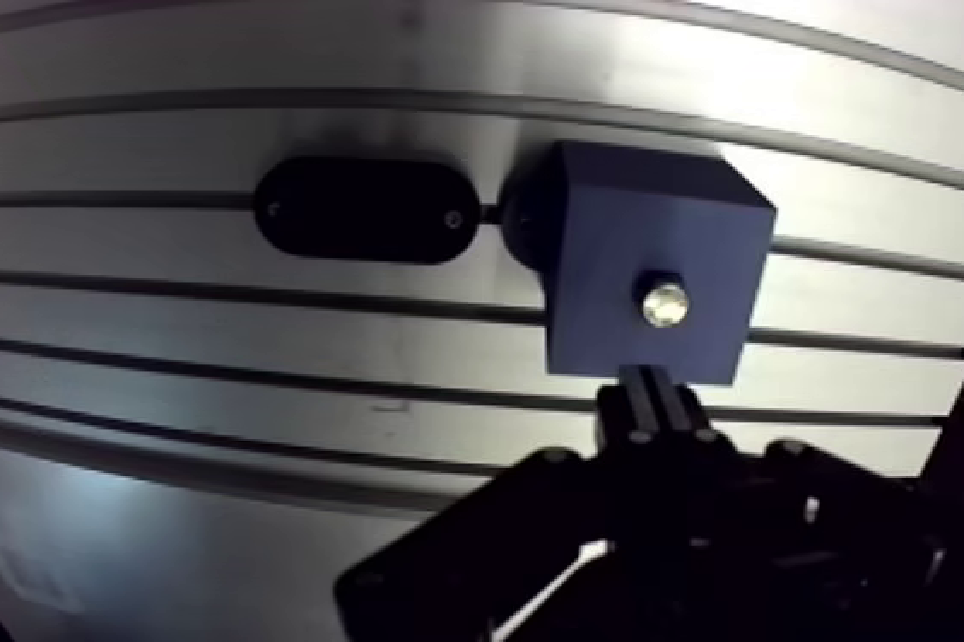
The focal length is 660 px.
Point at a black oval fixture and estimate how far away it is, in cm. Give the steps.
Location: (344, 209)
Edges: (364, 261), (369, 158)
Size in the image = √((369 - 364)² + (261 - 158)²) = 103 px
Physical size ≈ 4.6 cm
Depth = focal length × physical size / size in the image = 660 × 4.6 / 103 = 29.5 cm
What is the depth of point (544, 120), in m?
0.271
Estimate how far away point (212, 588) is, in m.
0.409
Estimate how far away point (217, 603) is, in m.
0.418
